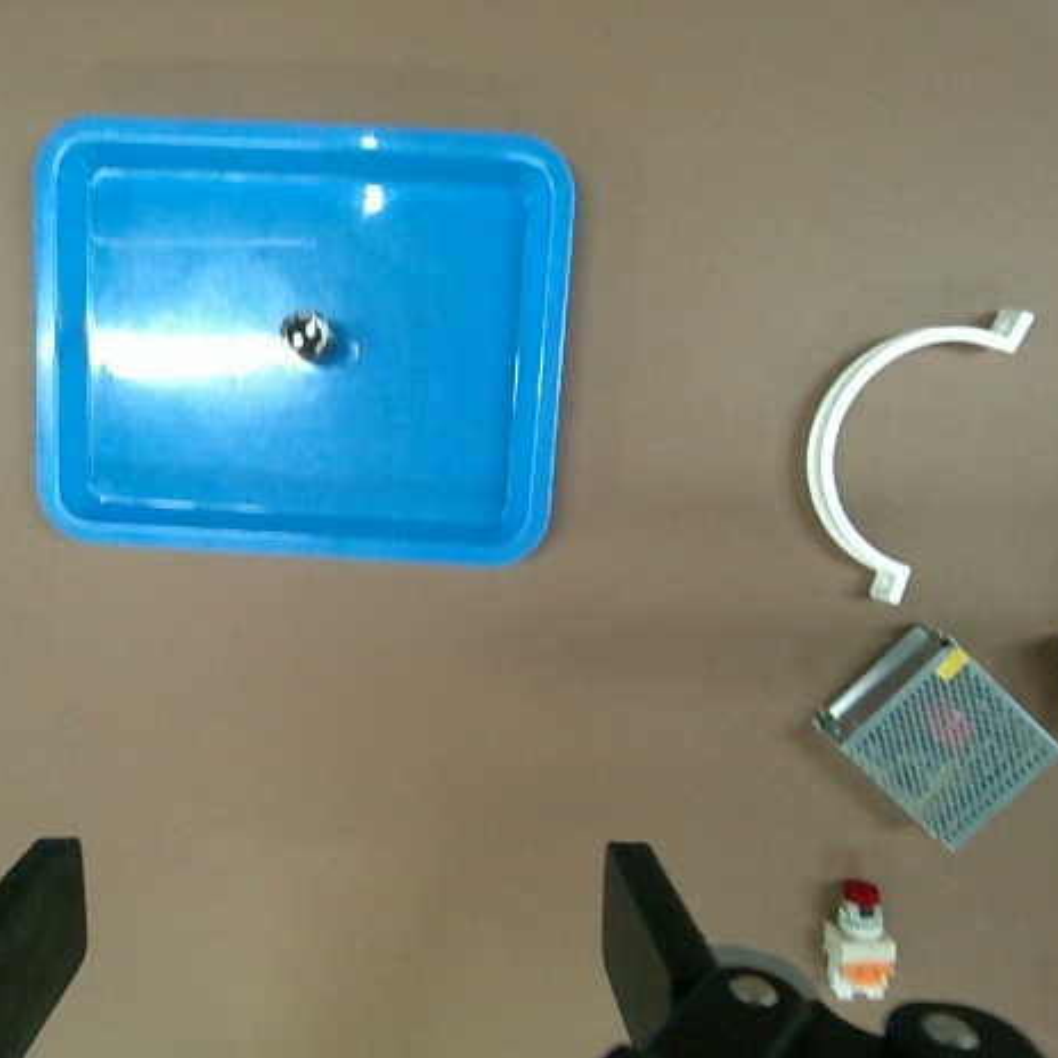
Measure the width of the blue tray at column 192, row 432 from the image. 13 inches or so.
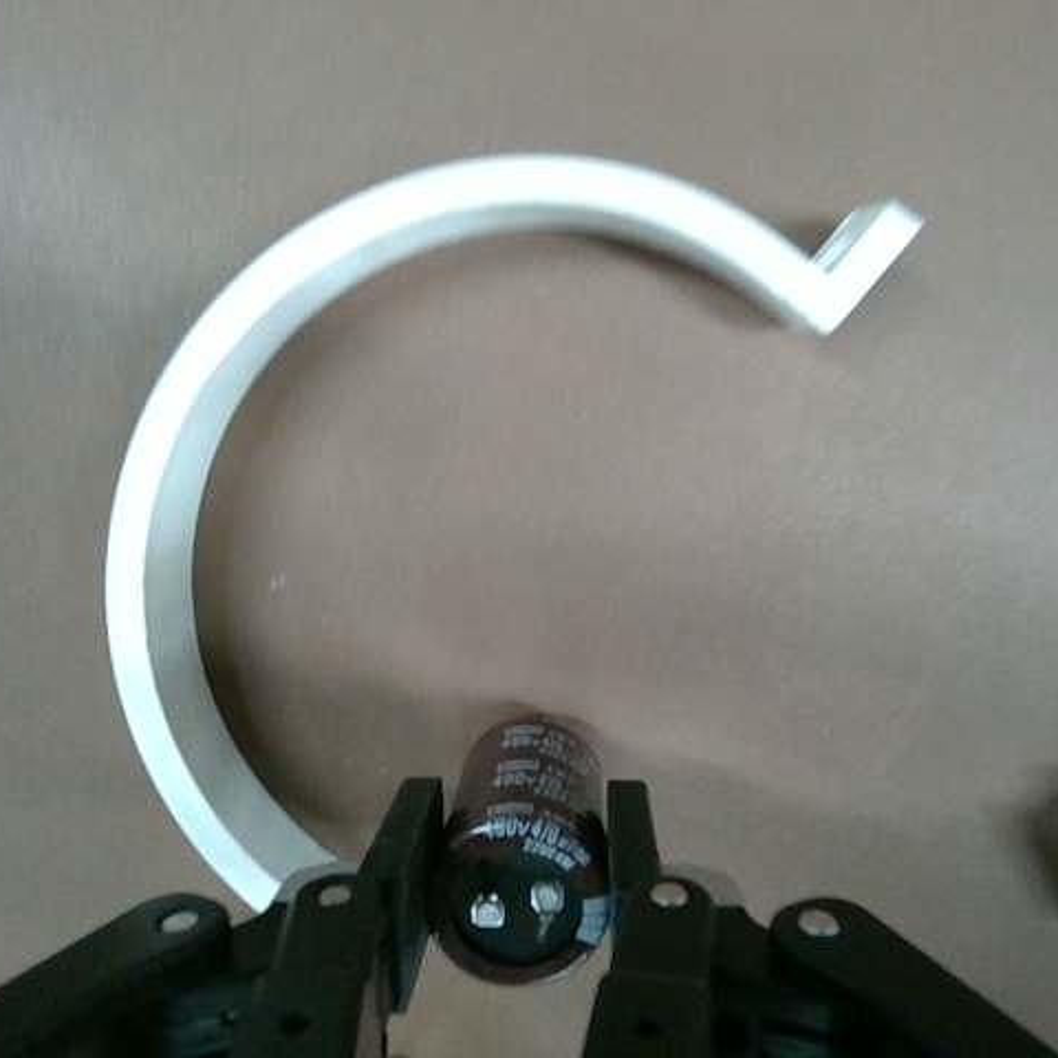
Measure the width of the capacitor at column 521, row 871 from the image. 1 inch or so.
